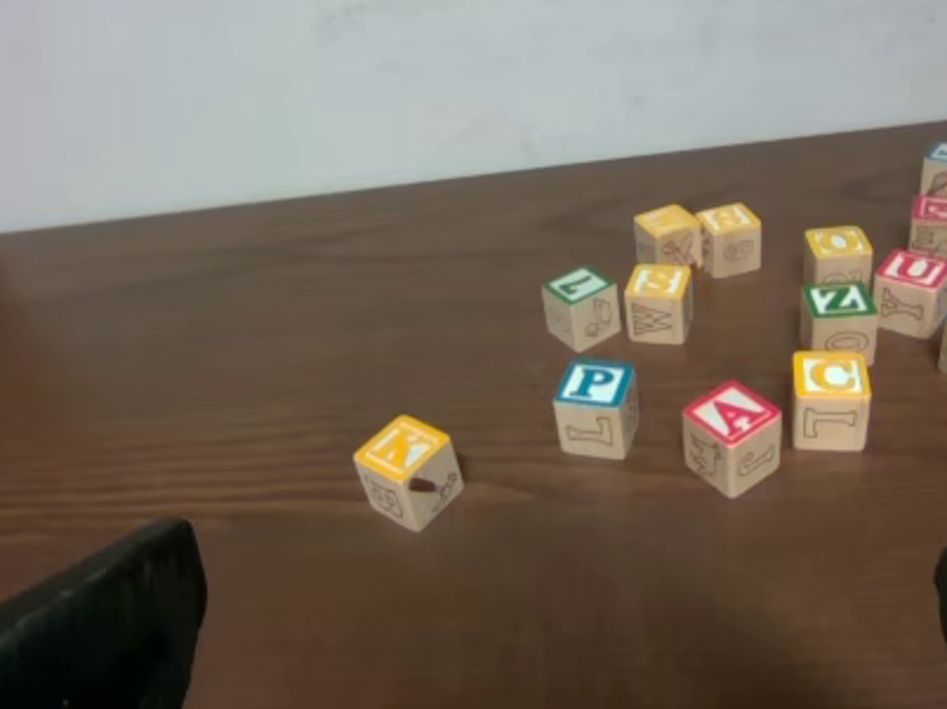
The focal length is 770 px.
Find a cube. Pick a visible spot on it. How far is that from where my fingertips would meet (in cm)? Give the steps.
Where the fingertips would meet: pixel (556, 563), depth ≈ 9.5 cm
Cube: pixel (404, 460), depth ≈ 30.8 cm
Forward = object depth - fingertip depth = 30.8 - 9.5 = 21.3 cm
Right of the fingertips ≈ -6.3 cm
Down from the fingertips ≈ 3.4 cm
Distance = √(forward² + right² + down²) = √(21.3² + (-6.3)² + 3.4²) = 22.5 cm
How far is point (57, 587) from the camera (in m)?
0.076
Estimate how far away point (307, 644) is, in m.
0.278
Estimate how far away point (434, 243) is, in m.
0.534
